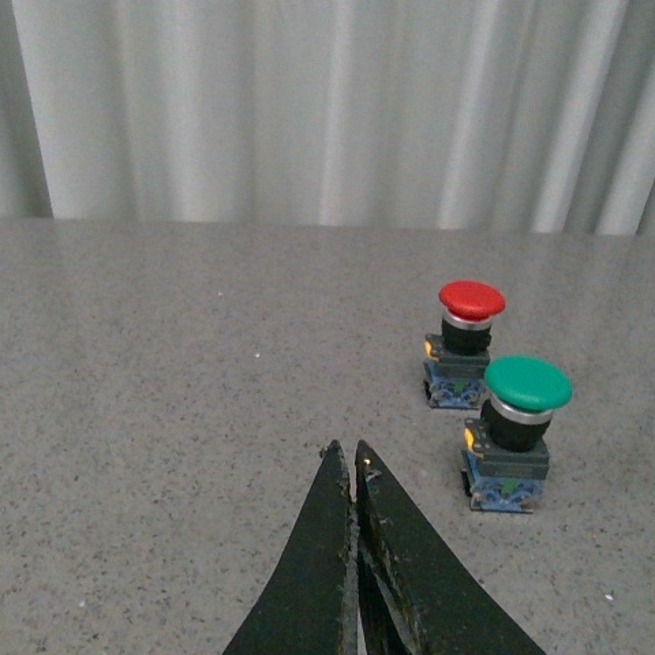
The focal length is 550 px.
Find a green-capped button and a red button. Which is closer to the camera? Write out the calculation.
Green-capped button: pixel (527, 382), depth: about 23.4 cm
Red button: pixel (472, 300), depth: about 31.2 cm
Depths: 23.4 < 31.2
Answer: green-capped button
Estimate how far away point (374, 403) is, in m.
0.344
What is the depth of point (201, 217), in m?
0.641
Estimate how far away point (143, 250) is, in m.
0.559
